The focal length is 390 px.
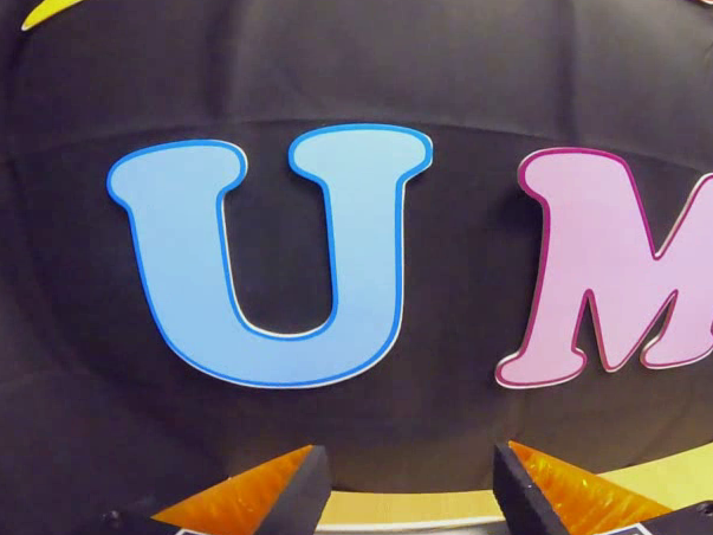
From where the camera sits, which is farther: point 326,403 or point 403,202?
point 326,403

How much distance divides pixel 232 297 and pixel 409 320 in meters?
0.189

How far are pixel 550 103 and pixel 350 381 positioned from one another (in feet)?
1.356

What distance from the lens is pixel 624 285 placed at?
13.96 inches

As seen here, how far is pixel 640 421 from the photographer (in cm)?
43.6

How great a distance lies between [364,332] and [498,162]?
0.240 meters

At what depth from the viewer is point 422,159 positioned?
338mm

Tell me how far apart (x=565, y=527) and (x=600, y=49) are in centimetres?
46.5

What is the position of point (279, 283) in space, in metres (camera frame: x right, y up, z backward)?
(-0.080, -0.018, -0.384)

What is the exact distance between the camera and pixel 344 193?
348 millimetres

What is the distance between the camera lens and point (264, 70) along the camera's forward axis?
1.033 ft

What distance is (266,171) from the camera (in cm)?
34.6

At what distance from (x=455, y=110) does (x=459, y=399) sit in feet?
1.236

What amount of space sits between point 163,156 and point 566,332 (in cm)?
49.1

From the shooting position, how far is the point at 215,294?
0.380m

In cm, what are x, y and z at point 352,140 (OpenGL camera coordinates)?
(-0.6, 13.4, -33.3)

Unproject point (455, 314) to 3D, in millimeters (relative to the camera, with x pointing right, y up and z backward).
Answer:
(106, -57, -390)

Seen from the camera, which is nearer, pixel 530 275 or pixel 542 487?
pixel 542 487

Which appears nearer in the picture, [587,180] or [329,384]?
[587,180]

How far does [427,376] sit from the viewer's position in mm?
421

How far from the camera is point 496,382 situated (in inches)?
16.52
